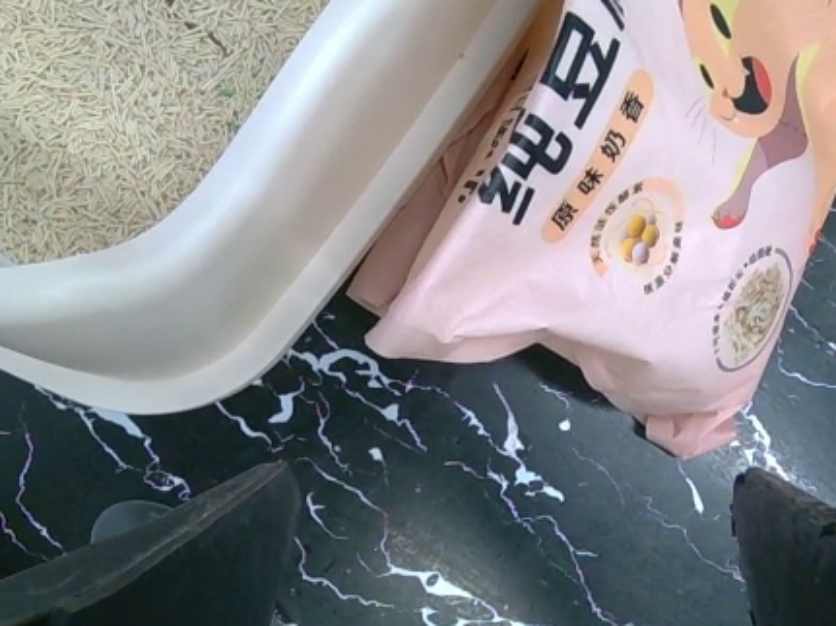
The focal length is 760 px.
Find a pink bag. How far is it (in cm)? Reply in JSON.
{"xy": [621, 214], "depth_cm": 23.4}
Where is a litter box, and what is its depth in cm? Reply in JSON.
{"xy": [169, 320], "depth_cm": 22.9}
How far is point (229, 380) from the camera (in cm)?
27.4
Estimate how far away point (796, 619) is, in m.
0.116
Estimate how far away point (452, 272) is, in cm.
20.7
